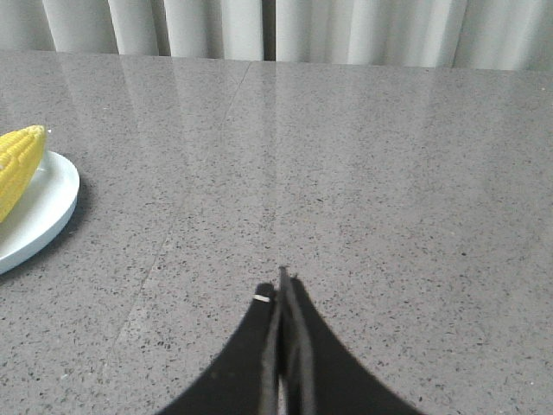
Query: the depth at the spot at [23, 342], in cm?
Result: 27.0
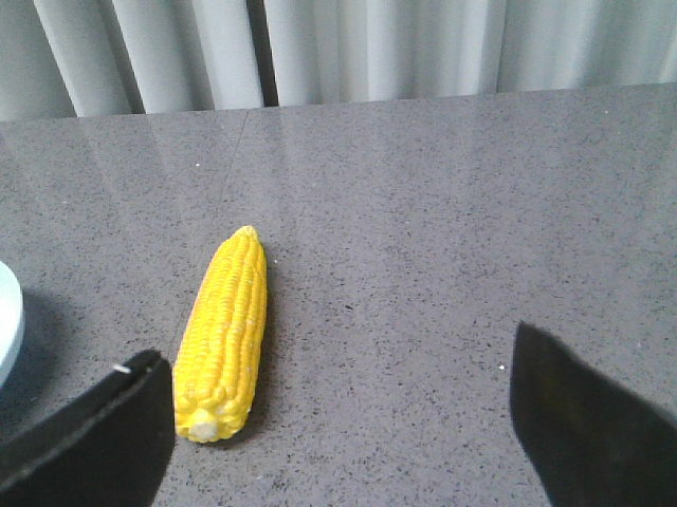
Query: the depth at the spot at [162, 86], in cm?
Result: 66.0
